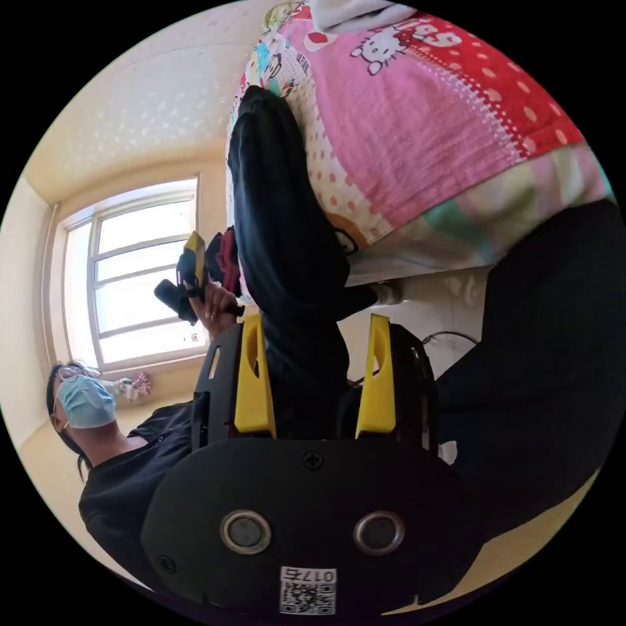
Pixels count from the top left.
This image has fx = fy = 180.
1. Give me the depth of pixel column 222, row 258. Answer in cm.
86.3cm
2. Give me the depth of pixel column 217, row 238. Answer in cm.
89.7cm
